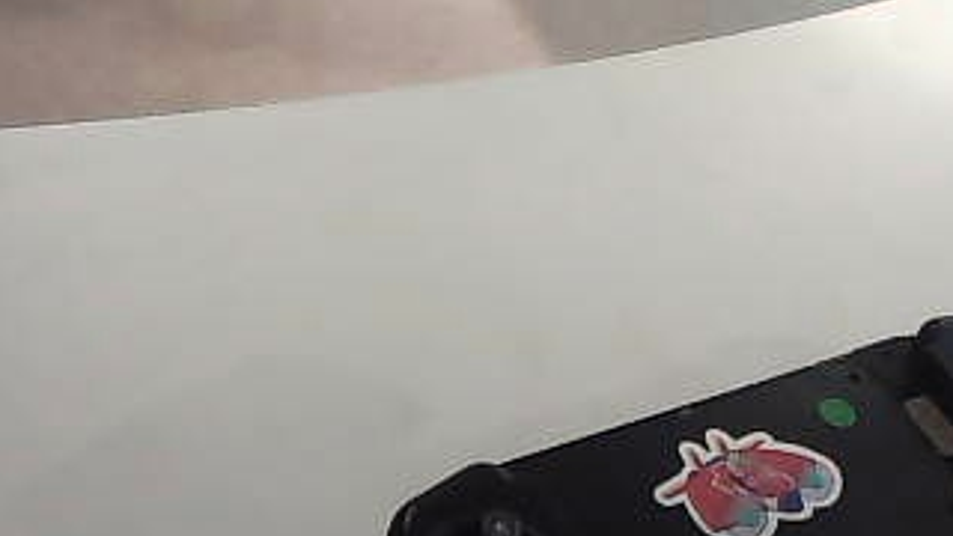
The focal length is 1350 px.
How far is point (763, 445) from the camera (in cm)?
36.1
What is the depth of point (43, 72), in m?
1.526
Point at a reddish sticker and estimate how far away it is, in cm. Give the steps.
Pixel: (748, 483)
Edges: (680, 452), (808, 516)
Span in pixels = √((808 - 680)² + (516 - 452)²) = 143 px
Actual span ≈ 3.6 cm
Distance from the camera = focal length × actual span / span in pixels = 1350 × 3.6 / 143 = 34.0 cm
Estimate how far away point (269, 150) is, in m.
0.454
